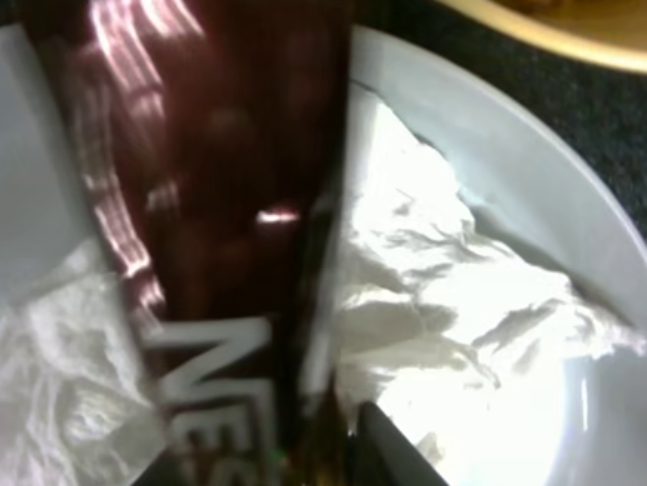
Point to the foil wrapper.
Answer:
(212, 206)

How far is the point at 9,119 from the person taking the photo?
8.8 cm

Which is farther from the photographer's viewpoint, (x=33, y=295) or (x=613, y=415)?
(x=613, y=415)

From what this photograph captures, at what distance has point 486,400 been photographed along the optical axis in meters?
0.111

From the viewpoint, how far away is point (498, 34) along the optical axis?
9.4 centimetres

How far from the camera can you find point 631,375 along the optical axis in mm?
117

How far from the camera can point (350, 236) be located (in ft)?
0.323

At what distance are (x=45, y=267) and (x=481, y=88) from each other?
95mm

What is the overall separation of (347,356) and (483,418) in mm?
37

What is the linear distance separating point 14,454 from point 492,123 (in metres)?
0.123

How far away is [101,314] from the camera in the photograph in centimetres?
9.7

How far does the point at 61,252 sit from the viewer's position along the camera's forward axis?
0.313 ft

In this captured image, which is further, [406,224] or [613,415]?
[613,415]

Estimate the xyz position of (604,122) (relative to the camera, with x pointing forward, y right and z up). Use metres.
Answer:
(0.101, 0.056, 0.024)

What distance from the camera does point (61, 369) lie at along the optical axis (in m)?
0.098

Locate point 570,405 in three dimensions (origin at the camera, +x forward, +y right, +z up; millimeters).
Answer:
(117, 58, -38)

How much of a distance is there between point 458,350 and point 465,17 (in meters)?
0.067
